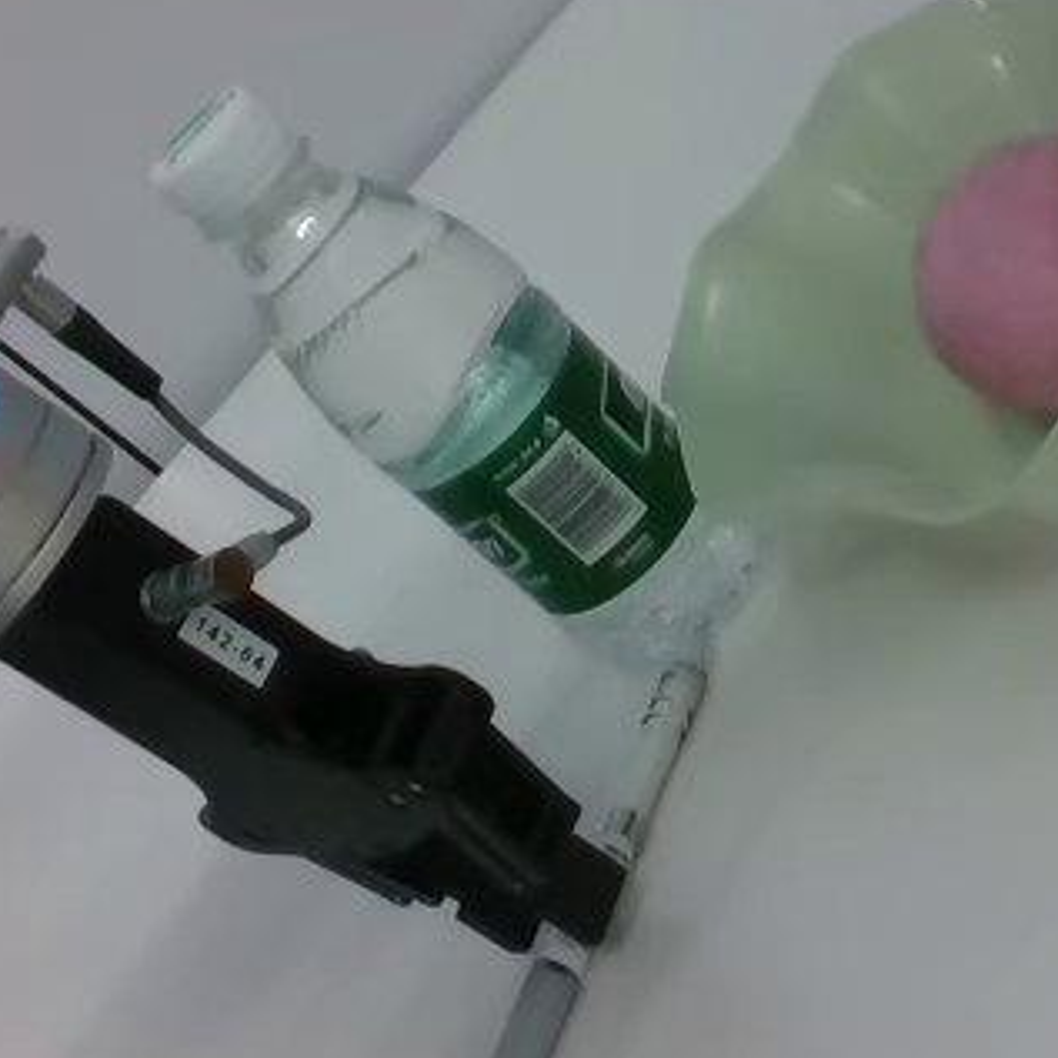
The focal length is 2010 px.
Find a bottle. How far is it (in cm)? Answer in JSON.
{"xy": [452, 368], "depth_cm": 47.2}
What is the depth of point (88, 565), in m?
0.40
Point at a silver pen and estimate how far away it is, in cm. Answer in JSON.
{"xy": [549, 992], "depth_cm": 45.3}
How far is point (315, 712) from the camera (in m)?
0.42
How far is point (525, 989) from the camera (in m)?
0.46
